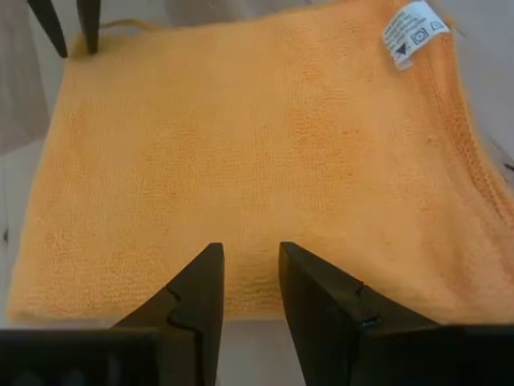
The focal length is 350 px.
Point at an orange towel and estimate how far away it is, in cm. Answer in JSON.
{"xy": [248, 135], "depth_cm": 15.7}
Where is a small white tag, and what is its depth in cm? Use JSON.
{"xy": [414, 26], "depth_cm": 14.7}
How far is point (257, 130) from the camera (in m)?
0.158
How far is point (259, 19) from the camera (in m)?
0.186
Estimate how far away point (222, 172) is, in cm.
15.2
